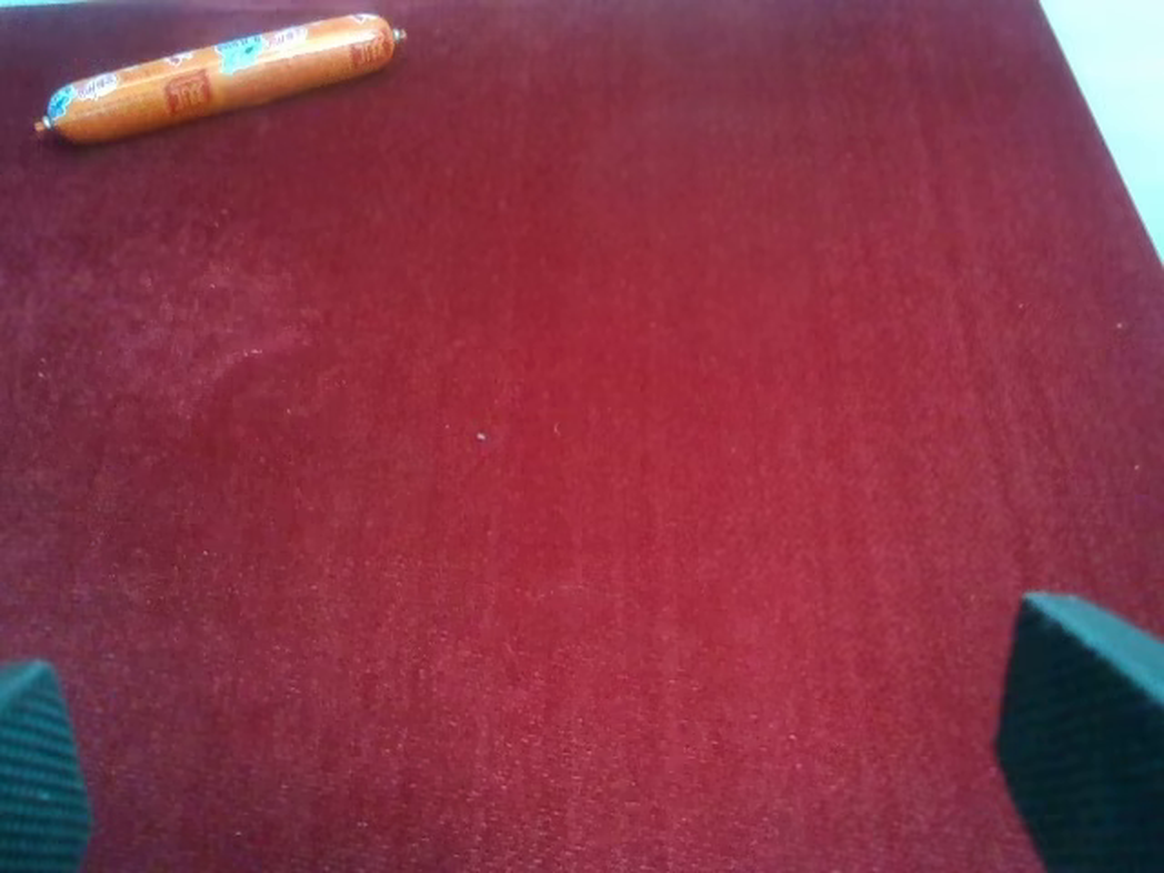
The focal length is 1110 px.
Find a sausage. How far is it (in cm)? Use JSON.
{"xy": [220, 79], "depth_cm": 54.5}
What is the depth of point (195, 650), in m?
0.39
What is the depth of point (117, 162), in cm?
53.4
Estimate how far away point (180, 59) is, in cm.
54.3
